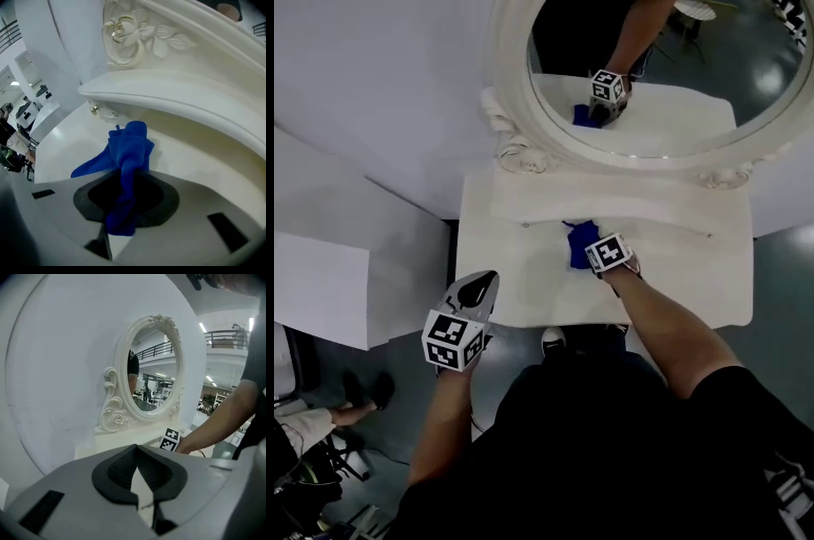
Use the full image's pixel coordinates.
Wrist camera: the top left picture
- measured depth of the ledge located at x=194, y=106 (centimetres): 6.1
- the point at x=153, y=151 distance from lens (centimetres): 13.4
- foreground pick, the point at x=69, y=82 vs the point at x=173, y=87: point at x=173, y=87
- measured depth of the cloth located at x=131, y=150 (centimetres): 10.0
- the ledge located at x=194, y=106 / the point at x=69, y=82 distance (centimetres): 77.3
- viewer distance to the point at x=99, y=101 (centimetres): 15.1
